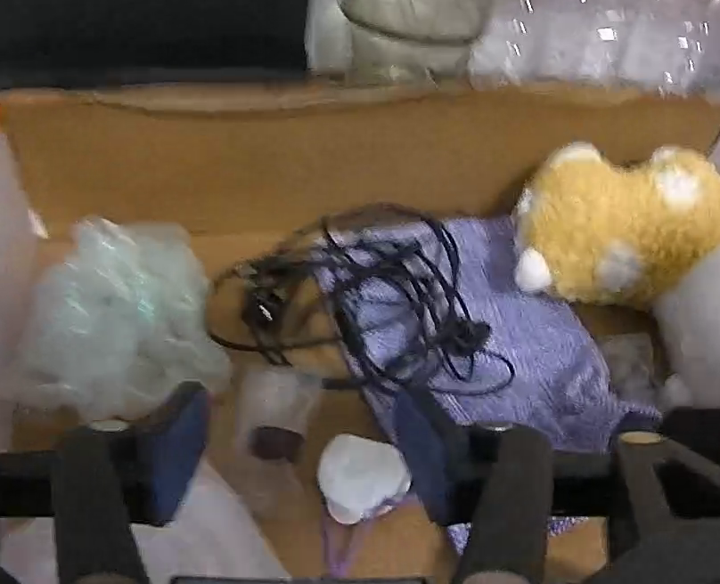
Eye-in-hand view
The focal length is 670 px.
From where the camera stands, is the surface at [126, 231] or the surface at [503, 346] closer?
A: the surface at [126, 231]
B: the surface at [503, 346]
A
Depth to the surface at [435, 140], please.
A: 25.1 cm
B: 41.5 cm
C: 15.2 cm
A
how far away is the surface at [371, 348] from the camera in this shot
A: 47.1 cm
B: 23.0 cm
B
